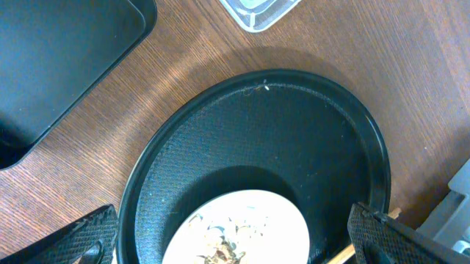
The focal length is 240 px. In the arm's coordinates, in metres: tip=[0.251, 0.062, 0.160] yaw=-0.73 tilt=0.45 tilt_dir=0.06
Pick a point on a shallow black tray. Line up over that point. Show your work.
Shallow black tray: at (59, 59)
Where the gripper would land: (183, 141)
Offset right in the image ≈ -0.107 m
Offset up in the image ≈ 0.080 m
Image right, in the arm's axes = (cos(yaw), sin(yaw)) = (cos(-0.73), sin(-0.73)) = (0.745, -0.667)
Image up, in the arm's axes = (-sin(yaw), cos(yaw)) = (0.667, 0.745)
Move = offset right × image right + offset up × image up = -0.107 × (0.745, -0.667) + 0.080 × (0.667, 0.745) = (-0.026, 0.131) m
Goal = tip + move = (0.251, 0.062) + (-0.026, 0.131) = (0.225, 0.193) m
Distance to move = √((-0.026)² + 0.131²) = 0.134 m
Lined up to begin with (within 0.02 m)? 0.134 ≥ 0.02, so no
